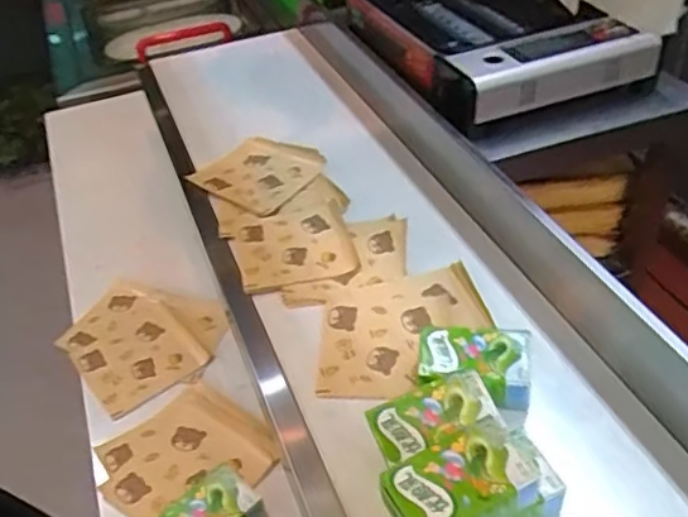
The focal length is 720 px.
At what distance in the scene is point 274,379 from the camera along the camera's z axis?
92.2 cm

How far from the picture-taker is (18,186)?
2539 mm

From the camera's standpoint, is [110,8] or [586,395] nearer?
[586,395]

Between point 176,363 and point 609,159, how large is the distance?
2.358 ft

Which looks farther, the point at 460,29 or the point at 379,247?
the point at 460,29

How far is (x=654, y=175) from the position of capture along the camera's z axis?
47.36 inches

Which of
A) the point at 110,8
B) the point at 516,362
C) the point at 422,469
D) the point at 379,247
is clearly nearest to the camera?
the point at 422,469

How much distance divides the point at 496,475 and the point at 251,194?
583 millimetres

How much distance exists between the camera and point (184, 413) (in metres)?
0.860

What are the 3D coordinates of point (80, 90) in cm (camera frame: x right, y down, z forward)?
(-59.9, -38.1, 161.5)

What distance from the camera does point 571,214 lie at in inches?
48.74

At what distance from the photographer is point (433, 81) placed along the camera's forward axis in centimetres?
103.4

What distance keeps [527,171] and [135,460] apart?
68.2 centimetres

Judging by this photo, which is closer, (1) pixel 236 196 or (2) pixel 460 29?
(1) pixel 236 196

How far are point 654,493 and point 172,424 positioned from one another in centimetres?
52.4

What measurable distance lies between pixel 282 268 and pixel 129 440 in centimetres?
27.1

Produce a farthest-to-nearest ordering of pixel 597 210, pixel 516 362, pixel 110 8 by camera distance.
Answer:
pixel 110 8 → pixel 597 210 → pixel 516 362

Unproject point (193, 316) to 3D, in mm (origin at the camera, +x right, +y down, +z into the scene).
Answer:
(-210, 81, 1001)

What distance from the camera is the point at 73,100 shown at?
162.1 cm

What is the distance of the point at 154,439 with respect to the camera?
0.841 metres

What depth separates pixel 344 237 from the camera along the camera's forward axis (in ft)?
2.984

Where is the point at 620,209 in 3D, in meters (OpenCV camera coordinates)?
(0.477, -0.085, 1.245)

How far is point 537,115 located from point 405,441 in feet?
1.870
